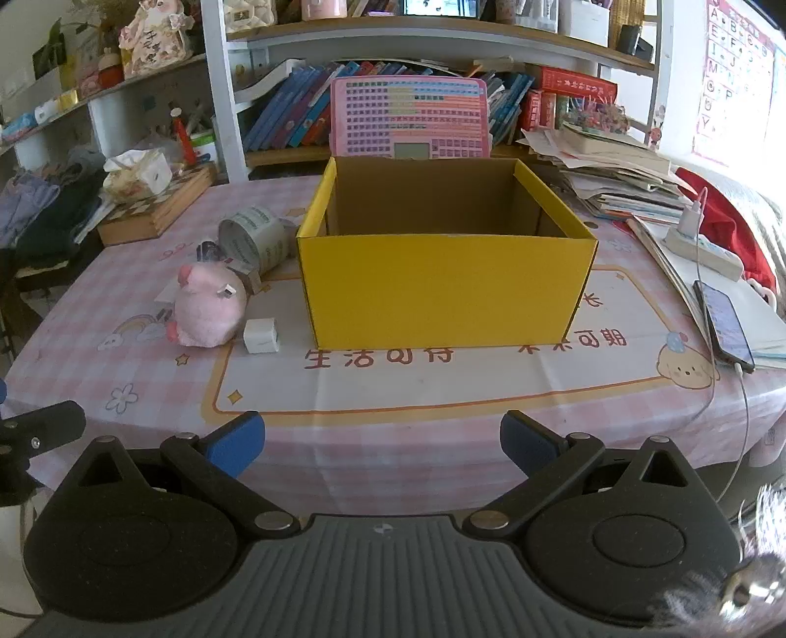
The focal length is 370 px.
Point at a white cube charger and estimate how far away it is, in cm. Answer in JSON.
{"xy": [261, 335], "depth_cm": 31.9}
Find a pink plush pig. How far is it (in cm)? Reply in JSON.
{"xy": [208, 309], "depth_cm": 30.1}
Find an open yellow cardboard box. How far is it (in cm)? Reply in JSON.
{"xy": [442, 290], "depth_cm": 28.6}
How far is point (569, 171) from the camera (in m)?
0.546
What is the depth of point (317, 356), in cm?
32.9
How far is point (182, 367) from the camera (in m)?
0.320
